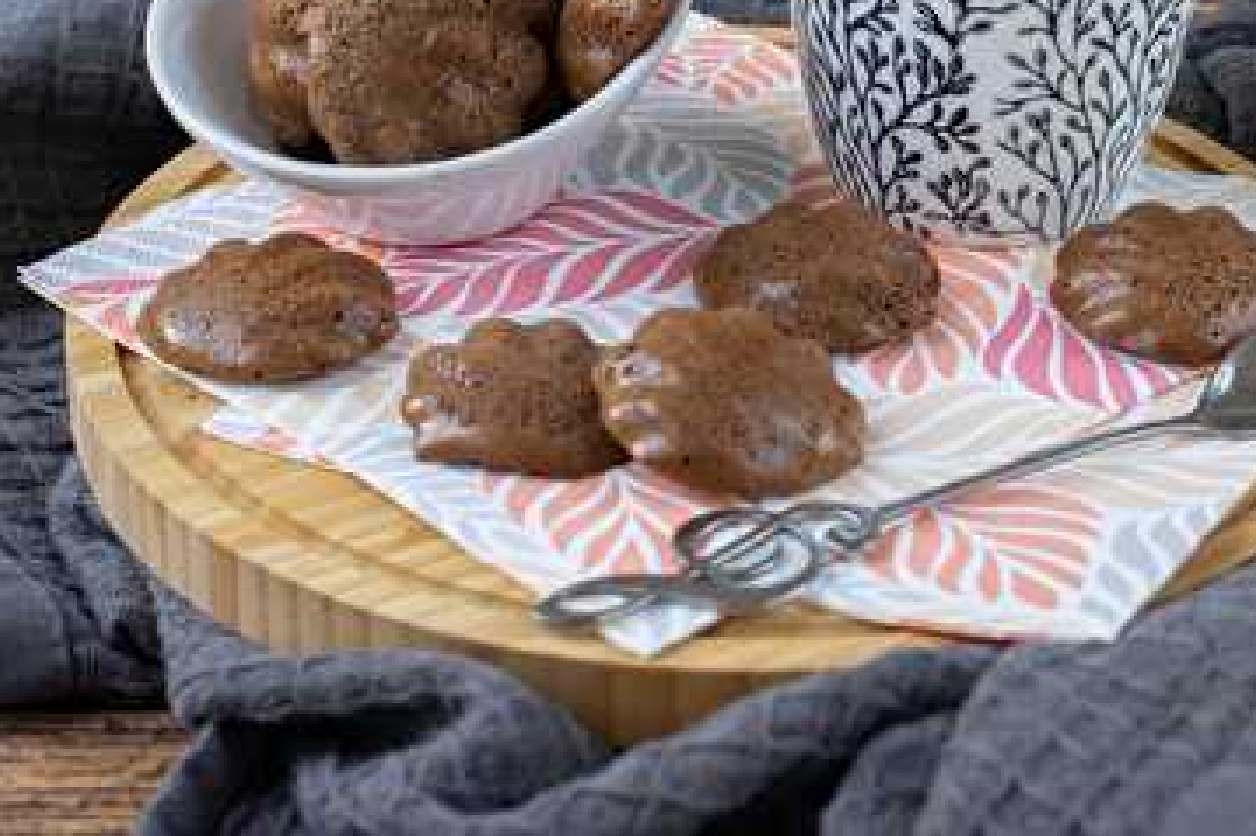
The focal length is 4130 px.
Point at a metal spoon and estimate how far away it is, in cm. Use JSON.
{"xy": [844, 529], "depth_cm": 73.7}
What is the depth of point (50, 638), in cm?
77.4
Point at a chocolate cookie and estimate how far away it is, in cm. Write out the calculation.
Location: (271, 309)
Edges: (138, 320), (393, 302)
Apparent size = √((393 − 138)² + (320 − 302)²) = 256 px
Actual size ≈ 4.9 cm
Depth = focal length × actual size ÷ apparent size = 4130 × 4.9 ÷ 256 = 79.1 cm
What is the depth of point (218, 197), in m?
0.854
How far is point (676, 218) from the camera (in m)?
0.846
